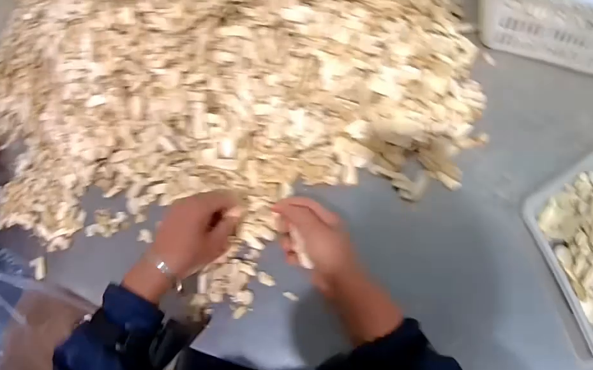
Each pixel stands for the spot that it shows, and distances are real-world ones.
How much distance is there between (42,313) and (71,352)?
1.556ft

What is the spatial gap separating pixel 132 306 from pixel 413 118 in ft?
1.339

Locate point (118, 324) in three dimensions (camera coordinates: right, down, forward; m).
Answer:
(-0.180, 0.151, 0.358)

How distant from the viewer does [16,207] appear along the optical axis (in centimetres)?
61.1

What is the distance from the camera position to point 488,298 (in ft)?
1.374

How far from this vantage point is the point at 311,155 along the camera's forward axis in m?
0.530

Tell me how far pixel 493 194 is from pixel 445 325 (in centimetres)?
17.8

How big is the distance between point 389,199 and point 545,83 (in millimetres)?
331

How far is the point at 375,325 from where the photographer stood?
37.9 centimetres

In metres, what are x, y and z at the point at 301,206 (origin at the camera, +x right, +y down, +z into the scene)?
(0.006, 0.025, 0.451)

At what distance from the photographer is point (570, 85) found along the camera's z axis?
1.688 ft

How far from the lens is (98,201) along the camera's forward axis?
0.583 meters

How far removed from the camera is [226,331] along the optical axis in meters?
0.472

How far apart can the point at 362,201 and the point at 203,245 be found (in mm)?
211

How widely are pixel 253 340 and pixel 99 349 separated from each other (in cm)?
18.6

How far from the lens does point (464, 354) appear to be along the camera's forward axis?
413mm

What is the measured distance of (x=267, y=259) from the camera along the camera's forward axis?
49.9cm

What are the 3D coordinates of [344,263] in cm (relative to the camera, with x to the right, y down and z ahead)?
(4.9, 8.1, 39.5)
